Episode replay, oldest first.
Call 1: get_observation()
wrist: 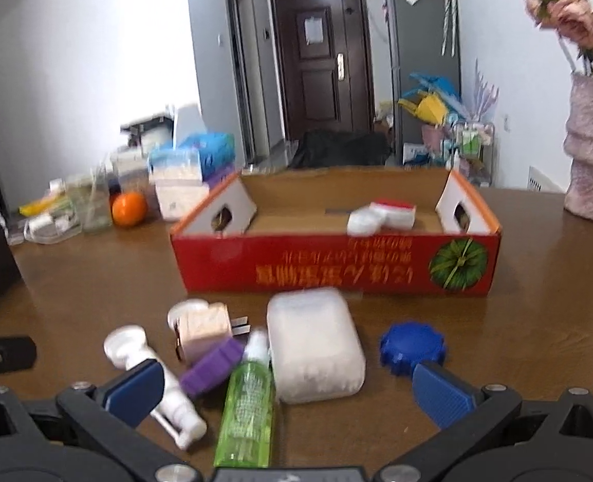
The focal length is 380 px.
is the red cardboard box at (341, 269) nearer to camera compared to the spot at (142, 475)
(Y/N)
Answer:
N
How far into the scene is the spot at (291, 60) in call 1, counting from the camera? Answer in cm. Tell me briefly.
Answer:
451 centimetres or so.
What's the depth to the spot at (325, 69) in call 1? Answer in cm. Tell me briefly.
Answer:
Roughly 448 centimetres from the viewpoint.
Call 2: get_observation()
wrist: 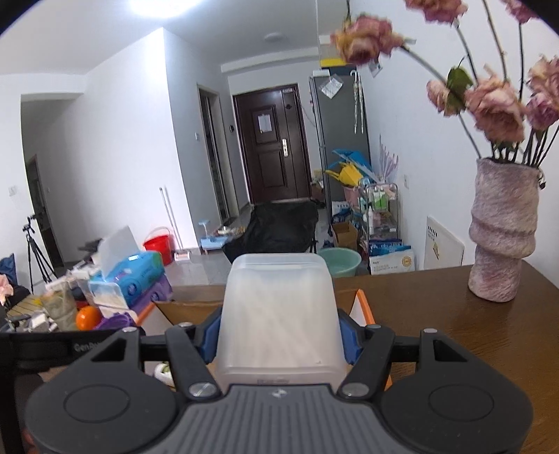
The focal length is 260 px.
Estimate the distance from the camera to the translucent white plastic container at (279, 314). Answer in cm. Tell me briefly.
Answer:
Depth: 11 centimetres.
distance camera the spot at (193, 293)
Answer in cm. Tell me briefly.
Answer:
About 54 centimetres from the camera.
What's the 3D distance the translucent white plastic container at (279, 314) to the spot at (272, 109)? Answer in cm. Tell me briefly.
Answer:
~472 centimetres
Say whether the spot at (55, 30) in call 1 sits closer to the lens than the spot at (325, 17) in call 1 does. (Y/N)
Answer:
Y
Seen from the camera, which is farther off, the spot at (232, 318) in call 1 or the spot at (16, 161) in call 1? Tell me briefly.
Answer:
Probably the spot at (16, 161) in call 1.
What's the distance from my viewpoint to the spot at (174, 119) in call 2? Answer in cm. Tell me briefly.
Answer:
It's 235 centimetres away.
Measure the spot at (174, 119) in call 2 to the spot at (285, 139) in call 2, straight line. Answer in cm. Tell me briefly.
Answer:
That's roughly 236 centimetres.
